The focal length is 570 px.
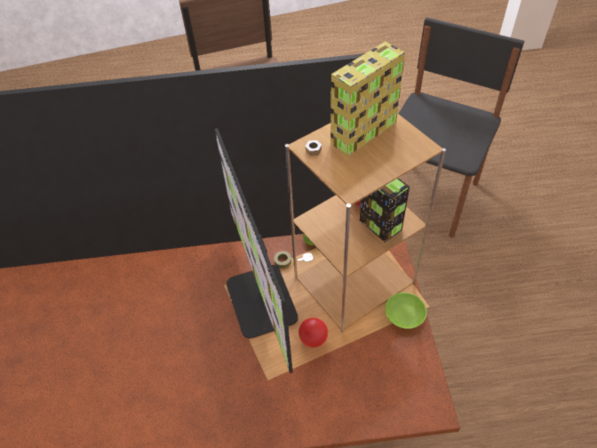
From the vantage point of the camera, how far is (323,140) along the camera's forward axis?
4.345 ft

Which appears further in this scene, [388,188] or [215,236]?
[215,236]

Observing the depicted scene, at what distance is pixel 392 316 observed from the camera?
164.8 cm

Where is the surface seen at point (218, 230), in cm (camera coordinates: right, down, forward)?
(-32.4, 2.7, 232.1)

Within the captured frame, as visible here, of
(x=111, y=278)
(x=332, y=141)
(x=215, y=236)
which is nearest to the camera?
(x=332, y=141)

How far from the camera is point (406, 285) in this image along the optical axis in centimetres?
171.4

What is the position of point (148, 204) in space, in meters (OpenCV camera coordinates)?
(-0.566, -0.076, 2.148)

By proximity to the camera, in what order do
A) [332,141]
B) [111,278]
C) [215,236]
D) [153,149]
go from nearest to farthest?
[332,141] < [111,278] < [153,149] < [215,236]

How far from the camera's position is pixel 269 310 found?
150.0 cm

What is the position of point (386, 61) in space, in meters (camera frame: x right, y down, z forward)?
(0.181, -0.336, 1.182)

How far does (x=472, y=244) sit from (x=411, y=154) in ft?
5.192

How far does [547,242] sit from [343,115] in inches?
74.84

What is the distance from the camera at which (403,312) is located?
1660mm

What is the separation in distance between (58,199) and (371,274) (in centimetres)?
117.5

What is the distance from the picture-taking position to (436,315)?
8.230 feet

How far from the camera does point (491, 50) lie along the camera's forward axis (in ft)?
7.869

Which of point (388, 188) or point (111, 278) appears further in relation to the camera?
point (111, 278)

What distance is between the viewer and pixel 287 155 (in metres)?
1.337

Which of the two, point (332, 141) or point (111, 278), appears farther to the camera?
point (111, 278)

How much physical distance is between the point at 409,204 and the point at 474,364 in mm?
893

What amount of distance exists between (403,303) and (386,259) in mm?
164

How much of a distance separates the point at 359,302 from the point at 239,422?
0.483 m

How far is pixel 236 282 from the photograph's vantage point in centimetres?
173.8
